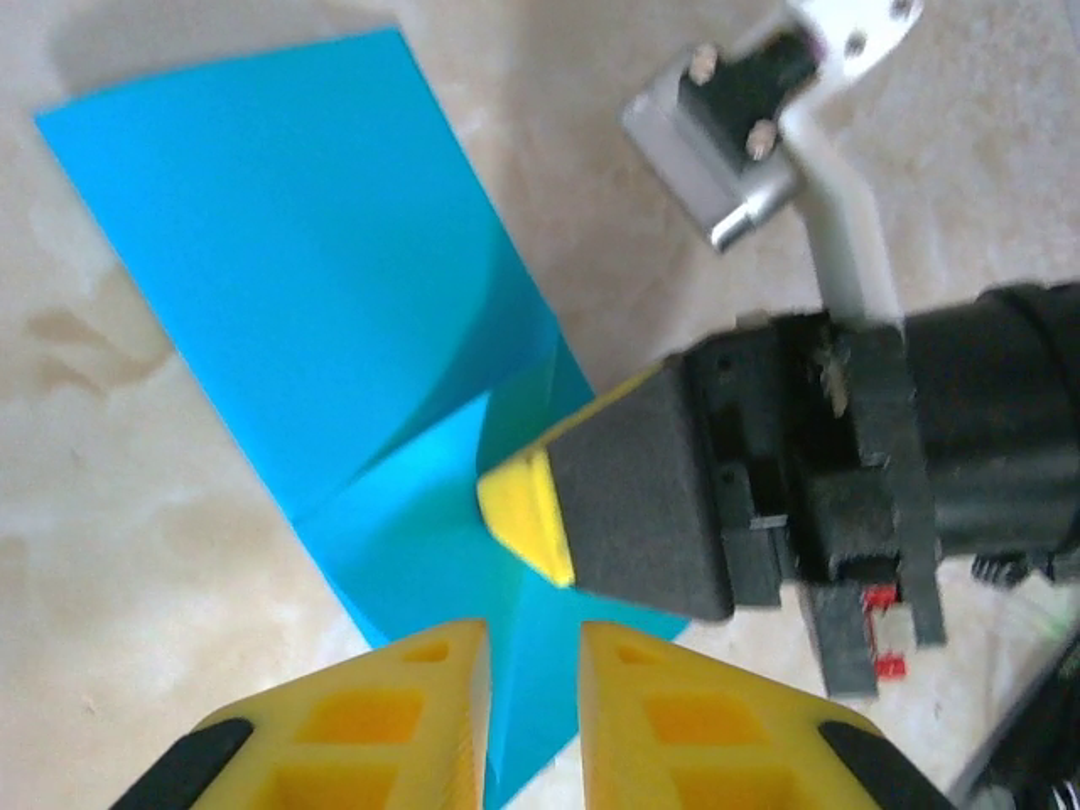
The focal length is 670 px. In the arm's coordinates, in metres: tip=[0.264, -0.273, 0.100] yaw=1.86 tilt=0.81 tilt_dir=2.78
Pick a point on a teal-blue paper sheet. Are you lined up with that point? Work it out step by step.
Teal-blue paper sheet: at (291, 203)
Where the gripper would land if lowered vertically: (350, 593)
Error right in the picture ≈ -0.021 m
Error up in the picture ≈ 0.099 m
Picture right, in the arm's axes = (cos(yaw), sin(yaw)) = (cos(1.86), sin(1.86)) = (-0.285, 0.958)
Picture up, in the arm's axes = (-sin(yaw), cos(yaw)) = (-0.958, -0.285)
Move = error right × picture right + error up × picture up = -0.021 × (-0.285, 0.958) + 0.099 × (-0.958, -0.285) = (-0.089, -0.048) m
Goal = tip + move = (0.264, -0.273) + (-0.089, -0.048) = (0.175, -0.321) m
Distance to move = √((-0.089)² + (-0.048)²) = 0.101 m
Lined up (within 0.02 m)? 0.101 ≥ 0.02, so no
